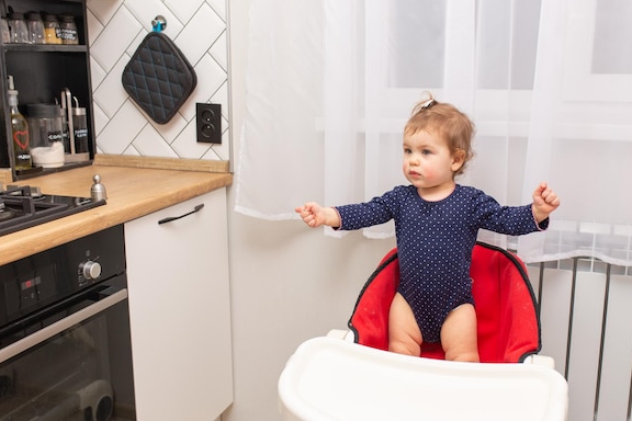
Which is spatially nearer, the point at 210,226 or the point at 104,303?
the point at 104,303

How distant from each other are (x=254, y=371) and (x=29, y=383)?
2.87 feet

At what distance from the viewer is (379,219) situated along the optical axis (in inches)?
61.2

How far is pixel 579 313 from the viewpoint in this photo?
1656 mm

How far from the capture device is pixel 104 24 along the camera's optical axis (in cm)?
204

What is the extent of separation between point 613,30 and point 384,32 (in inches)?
20.4

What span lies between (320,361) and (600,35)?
952 millimetres

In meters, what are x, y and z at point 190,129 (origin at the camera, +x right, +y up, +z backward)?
(-0.38, 0.24, -2.00)

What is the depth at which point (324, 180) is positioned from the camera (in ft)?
5.81

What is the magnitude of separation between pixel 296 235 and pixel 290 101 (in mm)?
408

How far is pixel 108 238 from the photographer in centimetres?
149

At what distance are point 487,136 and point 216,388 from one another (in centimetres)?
111

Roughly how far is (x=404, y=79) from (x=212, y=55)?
606mm

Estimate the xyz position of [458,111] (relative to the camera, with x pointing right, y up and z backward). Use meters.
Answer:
(0.32, 0.22, -1.47)

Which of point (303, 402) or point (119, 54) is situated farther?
point (119, 54)

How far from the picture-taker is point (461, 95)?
1.56 m

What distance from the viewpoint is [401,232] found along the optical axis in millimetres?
1523

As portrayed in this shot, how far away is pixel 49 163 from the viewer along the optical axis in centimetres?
195

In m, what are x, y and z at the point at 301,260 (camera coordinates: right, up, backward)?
(-0.04, -0.15, -1.96)

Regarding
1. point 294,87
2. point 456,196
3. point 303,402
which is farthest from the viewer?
point 294,87

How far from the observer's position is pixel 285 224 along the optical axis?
1.95 meters

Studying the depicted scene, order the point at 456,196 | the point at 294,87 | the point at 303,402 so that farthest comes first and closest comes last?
the point at 294,87 → the point at 456,196 → the point at 303,402
